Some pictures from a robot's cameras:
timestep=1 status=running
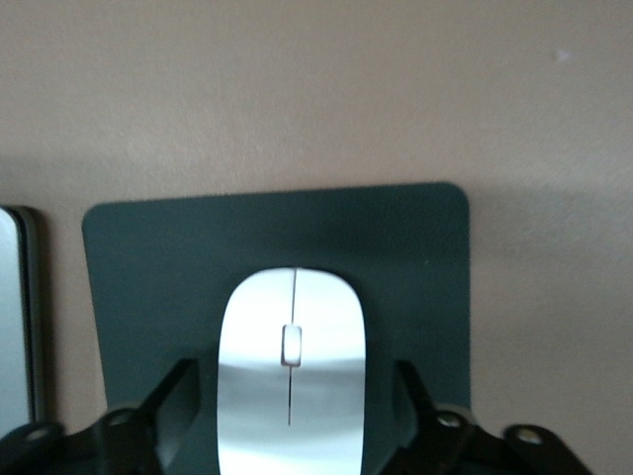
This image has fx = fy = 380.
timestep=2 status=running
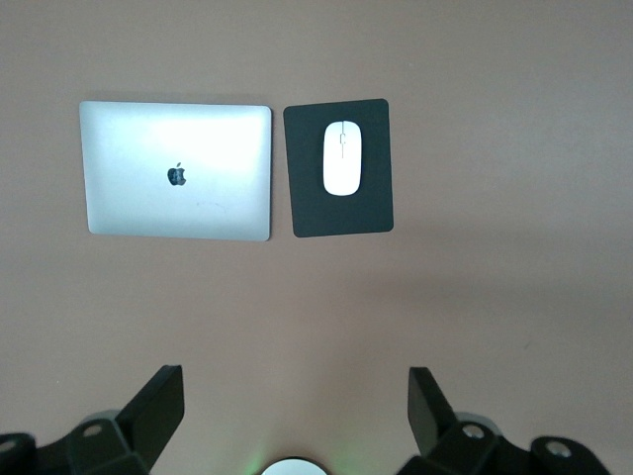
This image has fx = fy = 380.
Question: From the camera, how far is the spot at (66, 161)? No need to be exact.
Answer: 62 cm

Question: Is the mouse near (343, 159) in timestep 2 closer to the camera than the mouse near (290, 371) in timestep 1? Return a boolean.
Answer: false

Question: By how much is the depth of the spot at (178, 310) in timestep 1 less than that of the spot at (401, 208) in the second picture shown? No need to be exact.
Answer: 46 cm

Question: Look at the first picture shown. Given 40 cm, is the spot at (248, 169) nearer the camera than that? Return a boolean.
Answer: true

